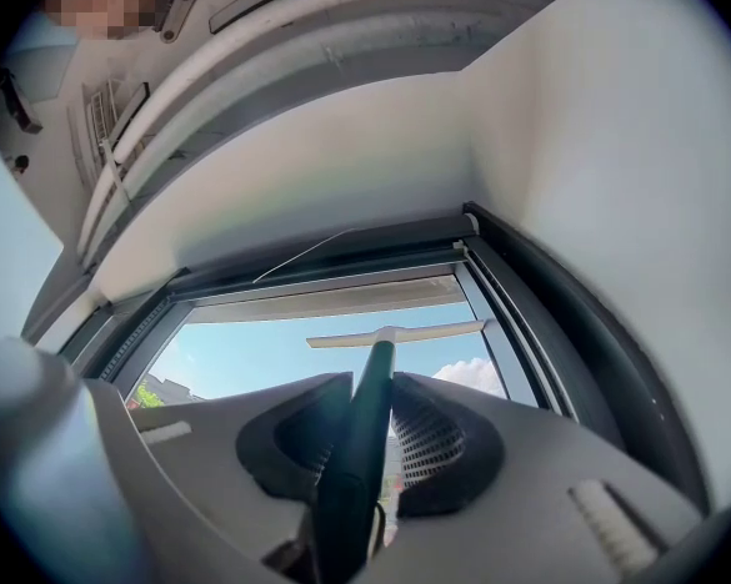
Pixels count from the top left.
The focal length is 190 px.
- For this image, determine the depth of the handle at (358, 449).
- 7.1 centimetres
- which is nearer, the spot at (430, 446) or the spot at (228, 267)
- the spot at (430, 446)
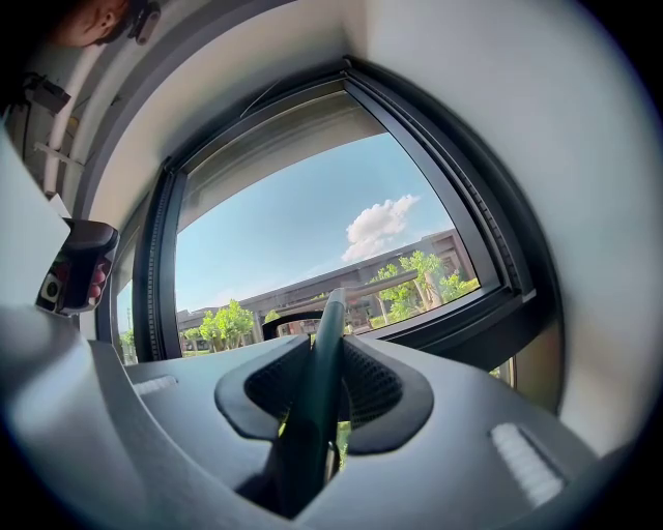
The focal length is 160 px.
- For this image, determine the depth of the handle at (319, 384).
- 7.6 centimetres
